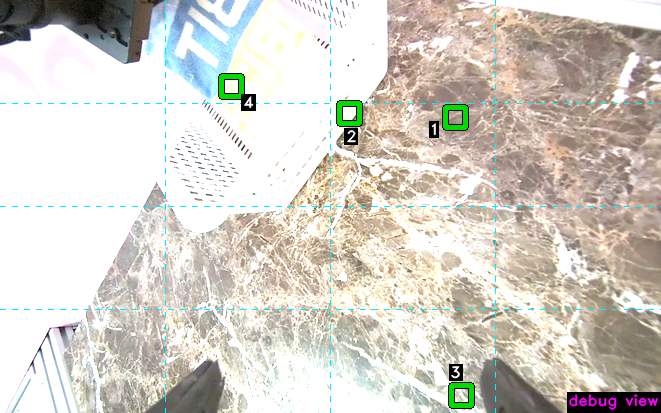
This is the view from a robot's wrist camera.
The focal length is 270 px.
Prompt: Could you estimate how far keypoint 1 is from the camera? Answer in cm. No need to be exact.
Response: ~25 centimeters

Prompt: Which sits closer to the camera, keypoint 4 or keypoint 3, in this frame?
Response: keypoint 3

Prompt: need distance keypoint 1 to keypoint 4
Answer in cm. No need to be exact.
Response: ~23 centimeters

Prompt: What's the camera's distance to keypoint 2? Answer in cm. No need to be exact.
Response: ~28 centimeters

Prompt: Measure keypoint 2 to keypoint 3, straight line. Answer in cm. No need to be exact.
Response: ~26 centimeters

